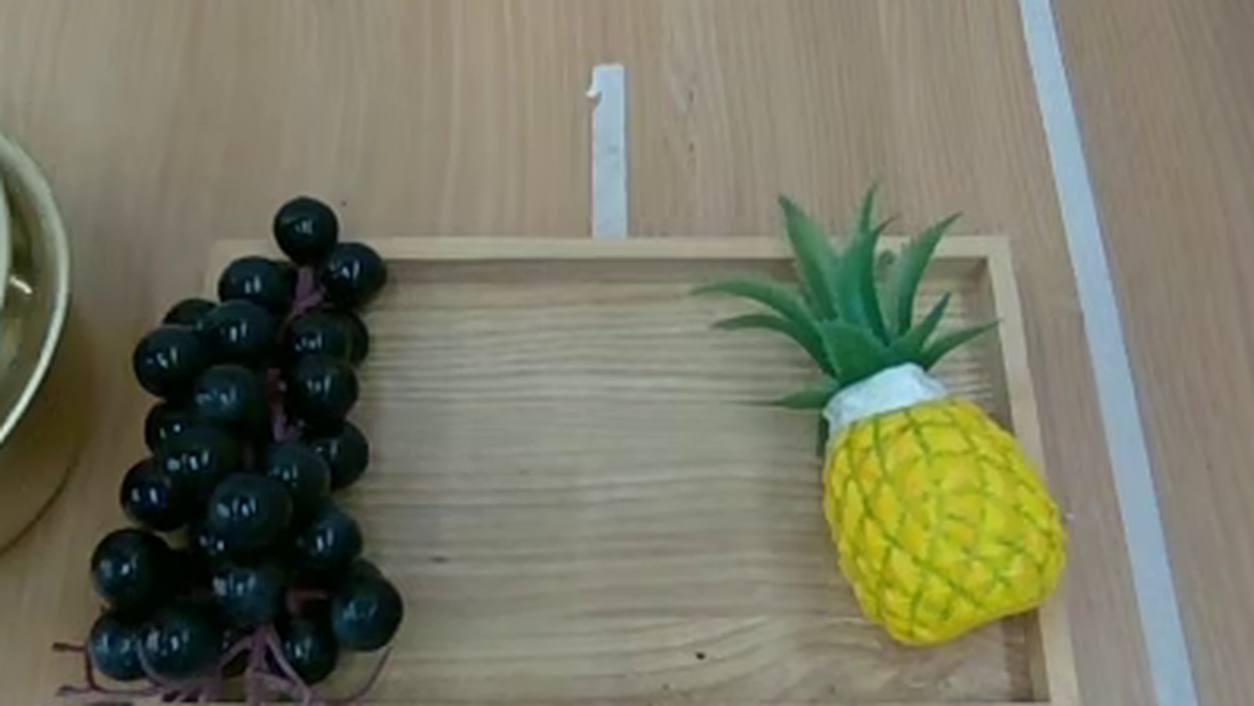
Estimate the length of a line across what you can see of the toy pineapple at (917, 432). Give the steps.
Actual size ≈ 12.4 cm
Edge pixels: (807, 216), (1008, 612)
Apparent size = √((1008 - 807)² + (612 - 216)²) = 444 px
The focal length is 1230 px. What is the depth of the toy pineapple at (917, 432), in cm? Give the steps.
Depth = focal length · actual size / apparent size = 1230 · 12.4 / 444 = 34.4 cm
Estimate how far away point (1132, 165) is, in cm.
43.4
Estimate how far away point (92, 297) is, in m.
0.419
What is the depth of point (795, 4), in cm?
46.7
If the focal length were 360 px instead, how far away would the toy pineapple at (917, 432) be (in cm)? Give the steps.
Depth = focal length · actual size / apparent size = 360 · 12.4 / 444 = 10.1 cm
